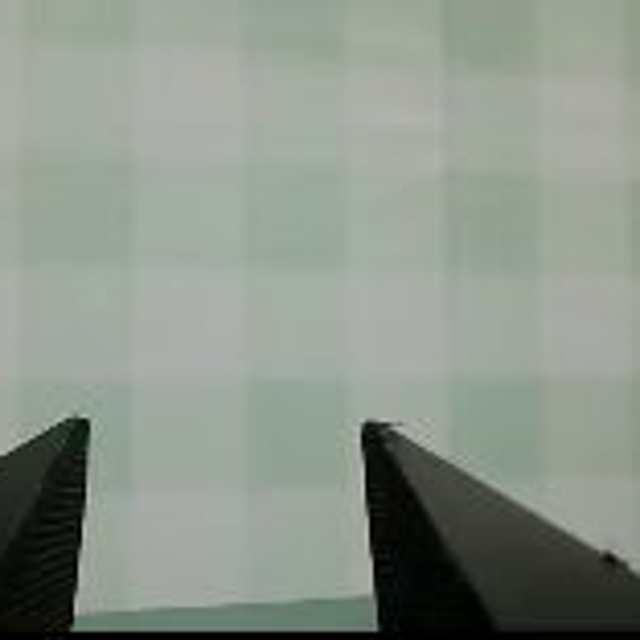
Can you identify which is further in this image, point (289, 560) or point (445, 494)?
point (289, 560)

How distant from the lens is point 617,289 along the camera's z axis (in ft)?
1.31

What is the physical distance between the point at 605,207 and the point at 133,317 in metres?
0.19

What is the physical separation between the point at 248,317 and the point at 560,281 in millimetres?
126

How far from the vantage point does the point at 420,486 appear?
0.10 metres

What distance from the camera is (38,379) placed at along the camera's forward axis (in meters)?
0.33

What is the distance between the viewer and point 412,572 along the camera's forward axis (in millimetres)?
96

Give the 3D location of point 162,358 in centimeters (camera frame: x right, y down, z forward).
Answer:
(-5.5, 1.4, 34.2)

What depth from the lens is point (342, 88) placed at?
0.37 m

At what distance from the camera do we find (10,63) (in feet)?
1.09

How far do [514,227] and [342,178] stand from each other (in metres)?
0.07

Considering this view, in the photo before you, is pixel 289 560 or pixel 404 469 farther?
pixel 289 560

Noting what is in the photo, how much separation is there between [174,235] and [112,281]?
2.7cm

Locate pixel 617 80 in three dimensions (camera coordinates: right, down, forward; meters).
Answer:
(0.119, -0.097, 0.405)

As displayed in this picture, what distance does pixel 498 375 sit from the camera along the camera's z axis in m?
0.38

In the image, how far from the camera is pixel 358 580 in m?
0.36

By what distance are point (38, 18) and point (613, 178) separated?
22.9 centimetres

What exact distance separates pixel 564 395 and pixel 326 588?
0.387 feet

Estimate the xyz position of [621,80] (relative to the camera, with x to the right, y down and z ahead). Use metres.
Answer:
(0.121, -0.097, 0.406)

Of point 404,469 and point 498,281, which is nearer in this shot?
point 404,469

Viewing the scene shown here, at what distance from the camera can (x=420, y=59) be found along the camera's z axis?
0.38m
